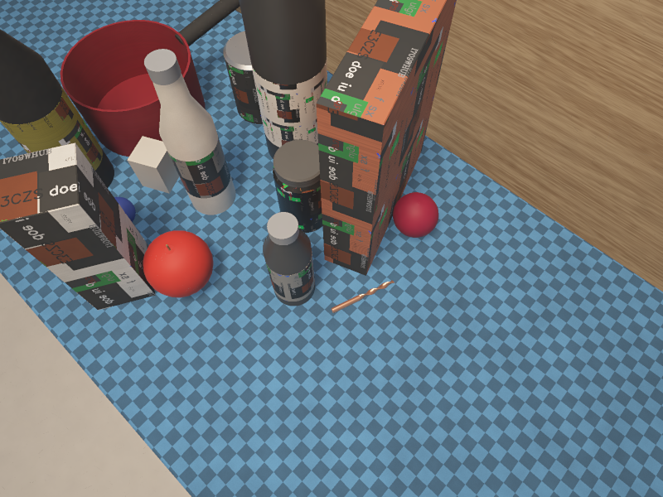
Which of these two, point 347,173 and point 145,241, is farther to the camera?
point 145,241

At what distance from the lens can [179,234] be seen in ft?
1.891

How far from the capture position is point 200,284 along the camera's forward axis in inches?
22.84

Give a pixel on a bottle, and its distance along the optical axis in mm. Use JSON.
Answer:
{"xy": [190, 137], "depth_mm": 537}

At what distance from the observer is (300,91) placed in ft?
1.883

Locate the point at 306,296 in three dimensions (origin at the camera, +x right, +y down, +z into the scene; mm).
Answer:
(-30, 57, 593)

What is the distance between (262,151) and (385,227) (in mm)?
216

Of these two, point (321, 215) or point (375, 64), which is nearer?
point (375, 64)

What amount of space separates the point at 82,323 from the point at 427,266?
422mm

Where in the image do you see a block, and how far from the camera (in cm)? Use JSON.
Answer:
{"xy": [153, 165], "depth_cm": 63.4}

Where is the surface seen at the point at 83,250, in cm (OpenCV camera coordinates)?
(-24.2, 0.2, 49.1)

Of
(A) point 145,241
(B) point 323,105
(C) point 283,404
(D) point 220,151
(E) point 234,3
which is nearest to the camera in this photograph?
(B) point 323,105

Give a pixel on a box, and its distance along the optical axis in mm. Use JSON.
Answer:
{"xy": [377, 123], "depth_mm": 381}

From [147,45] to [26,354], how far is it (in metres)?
1.129

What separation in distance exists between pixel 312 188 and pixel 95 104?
15.84 inches

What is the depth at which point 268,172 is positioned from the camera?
69.7cm

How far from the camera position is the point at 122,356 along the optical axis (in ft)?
1.899

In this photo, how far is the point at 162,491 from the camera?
4.244 feet

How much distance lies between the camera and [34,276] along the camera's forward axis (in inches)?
24.70

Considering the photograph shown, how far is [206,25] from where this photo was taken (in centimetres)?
69.8
